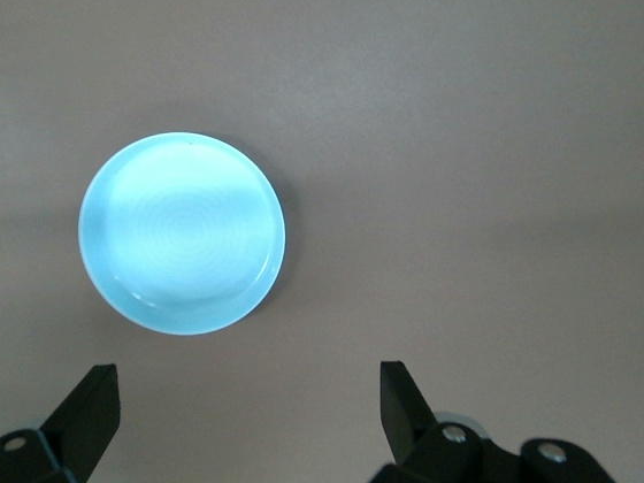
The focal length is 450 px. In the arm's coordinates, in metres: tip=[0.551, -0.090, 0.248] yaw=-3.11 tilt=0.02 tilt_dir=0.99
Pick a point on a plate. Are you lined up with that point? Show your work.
Plate: at (182, 235)
Going straight down, the gripper lands at: (268, 235)
Offset right in the image ≈ -0.081 m
Offset up in the image ≈ 0.001 m
Image right, in the arm's axes = (cos(yaw), sin(yaw)) = (cos(-3.11), sin(-3.11)) = (-1.000, -0.032)
Image up, in the arm's axes = (-sin(yaw), cos(yaw)) = (0.032, -1.000)
Move = offset right × image right + offset up × image up = -0.081 × (-1.000, -0.032) + 0.001 × (0.032, -1.000) = (0.081, 0.002) m
Goal = tip + move = (0.551, -0.090) + (0.081, 0.002) = (0.632, -0.088) m
Distance to move = √(0.081² + 0.002²) = 0.081 m
Lined up (within 0.02 m)? 0.081 ≥ 0.02, so no
